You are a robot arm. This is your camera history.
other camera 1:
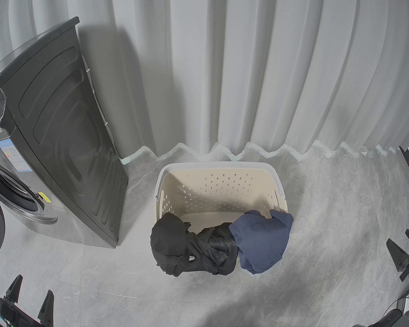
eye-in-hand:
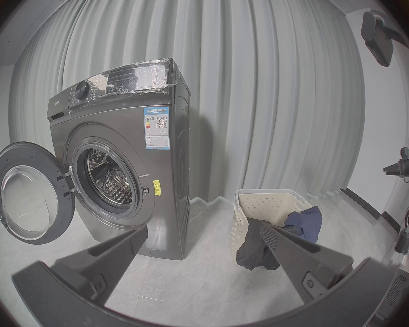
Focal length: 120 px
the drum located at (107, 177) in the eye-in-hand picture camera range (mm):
596
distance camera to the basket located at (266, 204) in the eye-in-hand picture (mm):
628
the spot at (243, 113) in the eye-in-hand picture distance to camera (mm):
785
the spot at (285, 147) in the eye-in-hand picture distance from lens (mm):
858
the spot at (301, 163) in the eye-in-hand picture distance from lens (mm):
900
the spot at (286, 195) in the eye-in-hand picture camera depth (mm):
603
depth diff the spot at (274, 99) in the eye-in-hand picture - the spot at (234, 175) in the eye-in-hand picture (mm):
-237
